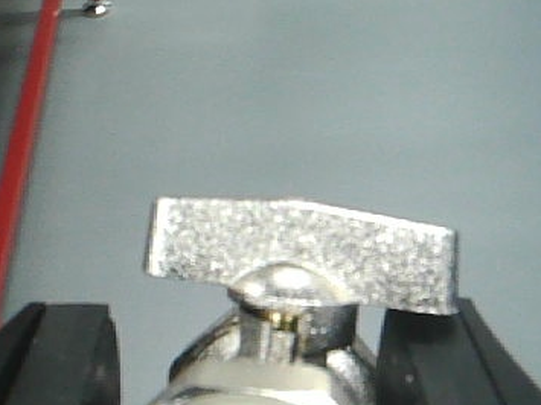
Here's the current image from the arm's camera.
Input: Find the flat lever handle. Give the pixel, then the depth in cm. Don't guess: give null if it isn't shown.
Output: <297, 253>, 12cm
